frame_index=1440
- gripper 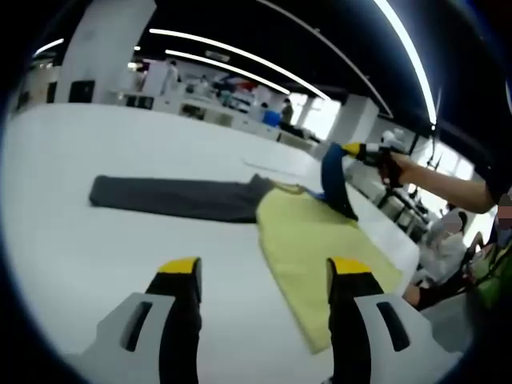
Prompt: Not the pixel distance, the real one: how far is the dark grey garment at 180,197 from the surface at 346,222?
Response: 0.43 m

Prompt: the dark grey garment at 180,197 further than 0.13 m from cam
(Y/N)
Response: Y

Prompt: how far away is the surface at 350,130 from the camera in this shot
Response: 3.93 m

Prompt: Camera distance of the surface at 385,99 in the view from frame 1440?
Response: 3.13 m

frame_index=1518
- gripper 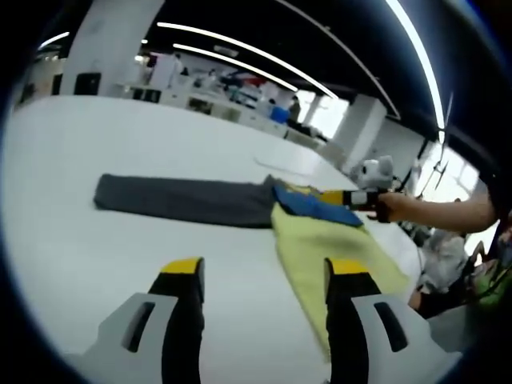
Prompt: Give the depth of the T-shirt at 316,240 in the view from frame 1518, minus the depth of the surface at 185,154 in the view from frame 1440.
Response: -0.14 m

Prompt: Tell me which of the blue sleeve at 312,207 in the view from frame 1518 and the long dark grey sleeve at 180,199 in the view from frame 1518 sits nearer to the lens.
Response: the long dark grey sleeve

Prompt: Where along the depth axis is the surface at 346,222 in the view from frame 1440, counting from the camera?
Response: 0.45 m

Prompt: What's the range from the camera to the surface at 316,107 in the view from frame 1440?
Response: 5.45 m

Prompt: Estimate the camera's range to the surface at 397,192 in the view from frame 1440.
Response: 0.80 m

